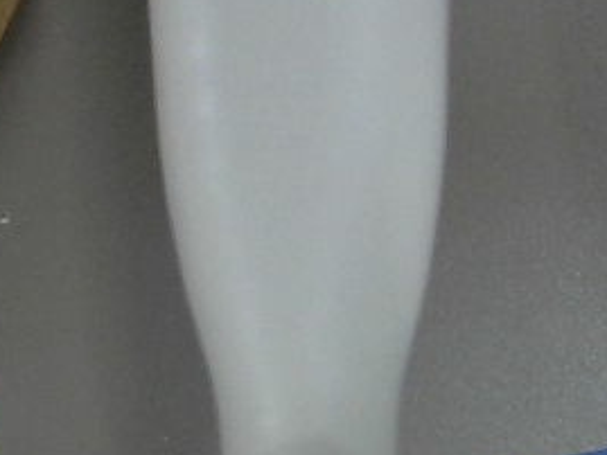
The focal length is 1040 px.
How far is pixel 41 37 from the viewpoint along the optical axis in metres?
0.250

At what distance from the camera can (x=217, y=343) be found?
5.01 inches

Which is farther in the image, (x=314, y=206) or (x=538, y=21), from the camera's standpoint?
(x=538, y=21)

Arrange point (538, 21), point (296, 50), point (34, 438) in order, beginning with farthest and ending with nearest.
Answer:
point (34, 438) → point (538, 21) → point (296, 50)

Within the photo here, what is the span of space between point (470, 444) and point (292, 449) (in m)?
0.187

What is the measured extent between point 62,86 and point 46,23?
0.051 ft

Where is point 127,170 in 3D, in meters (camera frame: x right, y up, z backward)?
(-0.045, 0.015, -0.263)

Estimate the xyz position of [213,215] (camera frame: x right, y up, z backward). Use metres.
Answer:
(-0.011, 0.001, -0.125)

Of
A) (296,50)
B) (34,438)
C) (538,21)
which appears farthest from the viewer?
(34,438)

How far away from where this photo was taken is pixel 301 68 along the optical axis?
12.3cm

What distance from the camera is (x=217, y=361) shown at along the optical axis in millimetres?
128

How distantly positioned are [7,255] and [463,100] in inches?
4.84

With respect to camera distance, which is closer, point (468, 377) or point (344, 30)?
point (344, 30)

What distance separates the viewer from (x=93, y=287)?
27.3cm

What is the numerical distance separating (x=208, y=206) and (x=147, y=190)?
14.3cm

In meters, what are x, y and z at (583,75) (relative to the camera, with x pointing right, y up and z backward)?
(0.069, 0.037, -0.267)

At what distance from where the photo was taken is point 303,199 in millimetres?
123

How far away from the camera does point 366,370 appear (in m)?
0.126

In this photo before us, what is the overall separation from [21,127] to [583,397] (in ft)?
0.560

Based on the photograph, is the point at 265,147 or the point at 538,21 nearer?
the point at 265,147

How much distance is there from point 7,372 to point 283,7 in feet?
0.610

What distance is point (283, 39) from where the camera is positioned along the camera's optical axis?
0.404ft

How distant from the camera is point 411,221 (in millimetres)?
129
